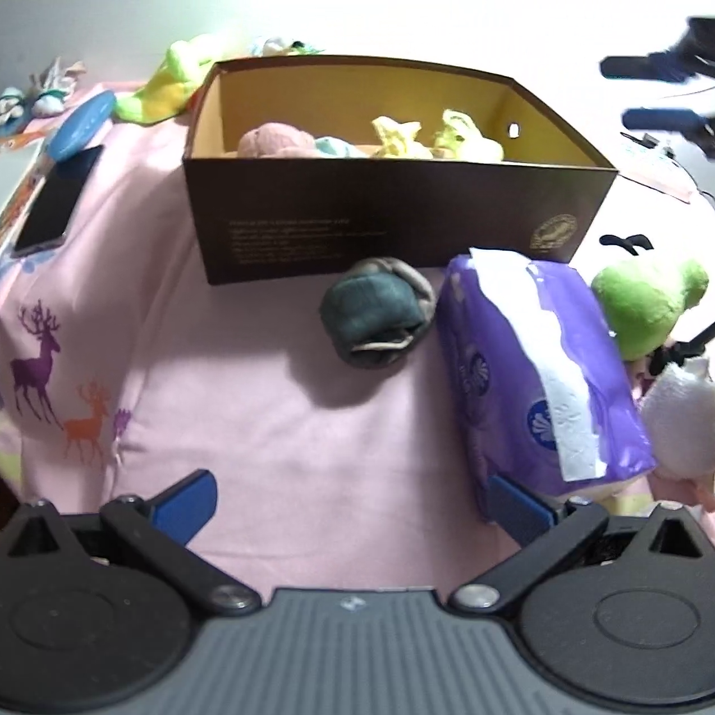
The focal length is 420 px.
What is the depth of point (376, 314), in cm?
23.8
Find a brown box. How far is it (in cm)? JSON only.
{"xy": [399, 219], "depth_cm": 26.4}
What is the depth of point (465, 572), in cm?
21.1
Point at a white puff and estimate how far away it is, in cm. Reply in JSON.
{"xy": [691, 424], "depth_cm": 20.8}
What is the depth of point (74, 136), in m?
0.36
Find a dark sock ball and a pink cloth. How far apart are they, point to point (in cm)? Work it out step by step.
Dark sock ball: pixel (374, 320), depth ≈ 23.8 cm
Pink cloth: pixel (287, 437), depth ≈ 24.4 cm
Offset across the image ≈ 8.5 cm
Depth offset = 24.4 - 23.8 = 0.6 cm
Straight-line distance = sqrt(offset across the image^2 + depth offset^2) = sqrt(8.5^2 + 0.6^2) = 8.5 cm
